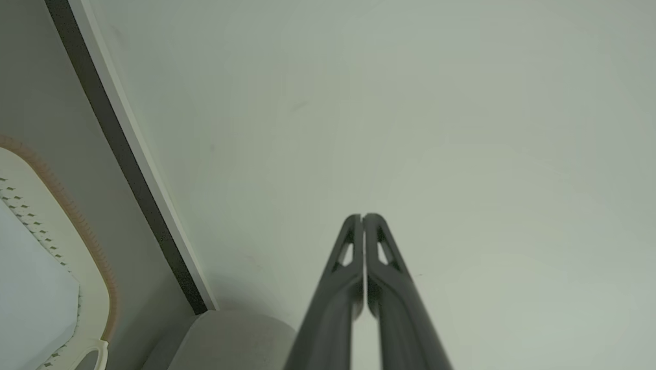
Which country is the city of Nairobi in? Nairobi is in Kenya.
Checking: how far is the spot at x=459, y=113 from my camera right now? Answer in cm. The spot at x=459, y=113 sits 52.5 cm from the camera.
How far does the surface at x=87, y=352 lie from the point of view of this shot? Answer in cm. The distance from the camera to the surface at x=87, y=352 is 42.6 cm.
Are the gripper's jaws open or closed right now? The gripper is closed, with its two fingertips together.
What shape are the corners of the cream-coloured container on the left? Its corners are rounded.
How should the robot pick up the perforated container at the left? Grip it gently by the rim.
